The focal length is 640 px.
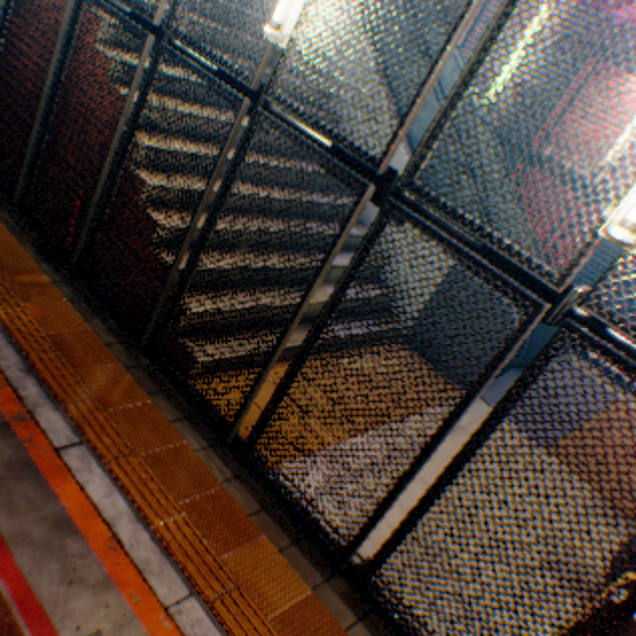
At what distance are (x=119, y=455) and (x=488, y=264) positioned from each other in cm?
286

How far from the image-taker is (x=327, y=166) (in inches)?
177

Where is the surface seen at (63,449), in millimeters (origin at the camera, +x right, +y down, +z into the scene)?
(-1850, 945, 4371)

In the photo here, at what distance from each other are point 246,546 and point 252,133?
3031 millimetres

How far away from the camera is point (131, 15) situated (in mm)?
5646

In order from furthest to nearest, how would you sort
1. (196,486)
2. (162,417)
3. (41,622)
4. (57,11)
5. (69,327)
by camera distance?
1. (57,11)
2. (69,327)
3. (162,417)
4. (196,486)
5. (41,622)

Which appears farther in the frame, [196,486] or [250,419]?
[250,419]

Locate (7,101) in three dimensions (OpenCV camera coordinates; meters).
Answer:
(-3.73, -2.58, 7.24)

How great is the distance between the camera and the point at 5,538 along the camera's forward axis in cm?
358

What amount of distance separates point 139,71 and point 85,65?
1260 millimetres

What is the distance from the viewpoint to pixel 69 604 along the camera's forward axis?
3.46 meters

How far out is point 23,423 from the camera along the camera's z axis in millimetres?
4390

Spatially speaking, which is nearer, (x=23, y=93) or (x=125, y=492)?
(x=125, y=492)

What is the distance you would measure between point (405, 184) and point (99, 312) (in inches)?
132

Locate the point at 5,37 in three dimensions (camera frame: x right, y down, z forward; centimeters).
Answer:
(-346, -308, 669)

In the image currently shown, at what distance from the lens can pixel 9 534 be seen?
3.61m

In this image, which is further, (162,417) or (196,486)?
(162,417)

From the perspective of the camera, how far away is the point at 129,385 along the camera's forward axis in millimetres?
5351

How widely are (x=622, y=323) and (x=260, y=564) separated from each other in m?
2.72

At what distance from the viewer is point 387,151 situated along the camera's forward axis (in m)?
4.20

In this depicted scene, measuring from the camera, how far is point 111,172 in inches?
227

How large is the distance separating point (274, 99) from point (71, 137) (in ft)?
8.38

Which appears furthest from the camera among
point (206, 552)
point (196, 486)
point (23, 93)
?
point (23, 93)
